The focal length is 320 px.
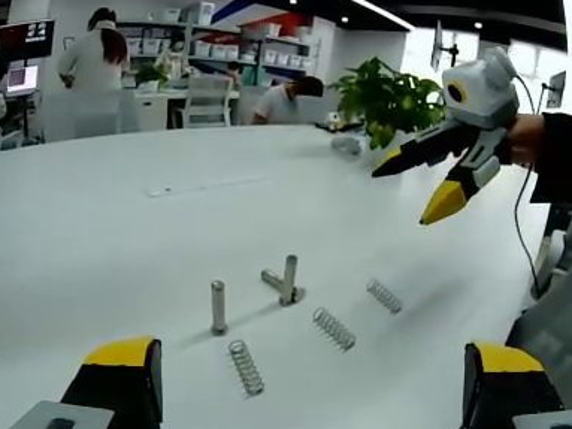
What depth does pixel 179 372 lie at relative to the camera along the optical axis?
0.235 meters

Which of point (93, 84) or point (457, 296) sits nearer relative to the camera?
point (457, 296)

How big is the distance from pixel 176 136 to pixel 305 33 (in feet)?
20.418

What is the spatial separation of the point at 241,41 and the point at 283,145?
3.655 metres

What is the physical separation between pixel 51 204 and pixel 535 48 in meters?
6.200

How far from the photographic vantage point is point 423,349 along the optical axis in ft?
0.922

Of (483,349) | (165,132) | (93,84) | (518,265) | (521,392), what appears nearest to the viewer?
(521,392)

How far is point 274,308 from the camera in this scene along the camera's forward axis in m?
0.330

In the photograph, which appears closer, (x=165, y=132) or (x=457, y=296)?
(x=457, y=296)

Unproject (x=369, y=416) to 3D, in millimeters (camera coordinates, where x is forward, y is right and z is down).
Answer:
(211, 62, 164)

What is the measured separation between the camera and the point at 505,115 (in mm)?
262

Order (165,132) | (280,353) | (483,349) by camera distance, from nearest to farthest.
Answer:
1. (483,349)
2. (280,353)
3. (165,132)

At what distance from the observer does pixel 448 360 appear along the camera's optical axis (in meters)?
0.263

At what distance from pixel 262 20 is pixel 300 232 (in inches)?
254.07

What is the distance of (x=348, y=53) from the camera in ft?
20.645

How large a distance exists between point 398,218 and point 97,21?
8.603 ft

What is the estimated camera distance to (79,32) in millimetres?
3712

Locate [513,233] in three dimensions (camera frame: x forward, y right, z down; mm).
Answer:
(569, 499, 50)

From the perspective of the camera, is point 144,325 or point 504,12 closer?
point 144,325

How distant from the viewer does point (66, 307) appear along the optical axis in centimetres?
27.1

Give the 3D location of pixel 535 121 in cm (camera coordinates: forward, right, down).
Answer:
(26.6, 28.2, -10.4)

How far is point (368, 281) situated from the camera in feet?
1.279

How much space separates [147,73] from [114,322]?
3580 millimetres
